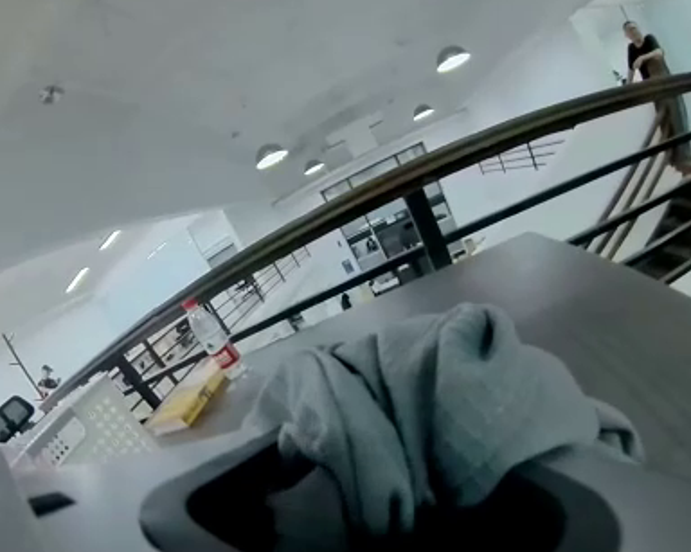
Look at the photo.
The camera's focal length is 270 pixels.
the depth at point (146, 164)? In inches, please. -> The camera is 127.5in from point (146, 164).
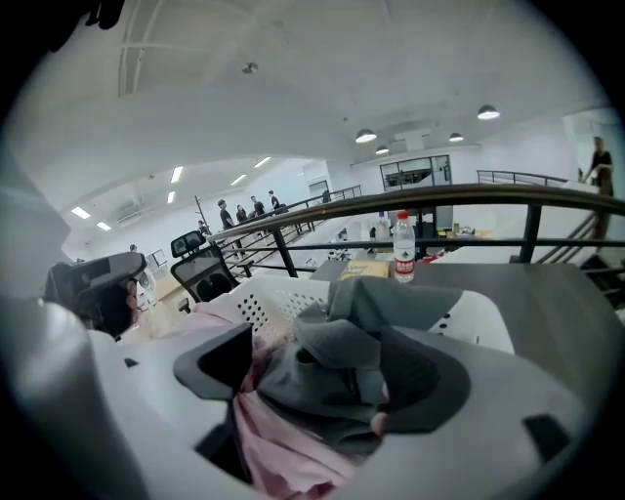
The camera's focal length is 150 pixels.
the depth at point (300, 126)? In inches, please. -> The camera is 117.9in from point (300, 126).
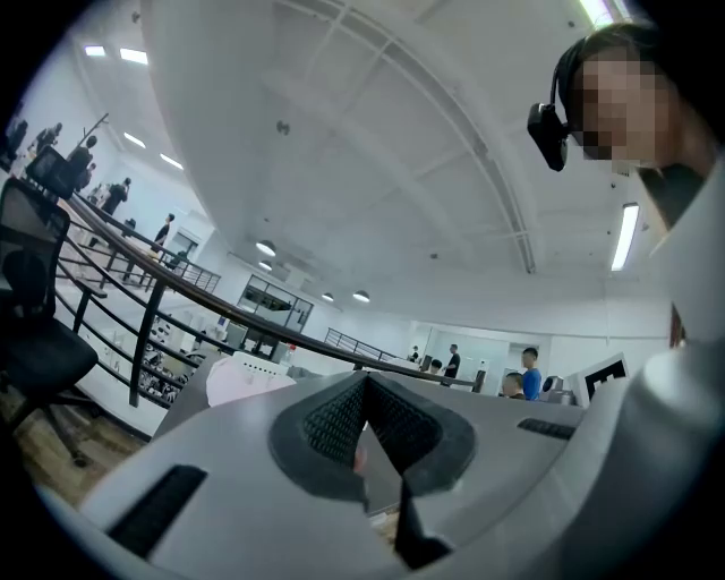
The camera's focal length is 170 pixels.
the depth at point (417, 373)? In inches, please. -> The camera is 64.3in from point (417, 373).
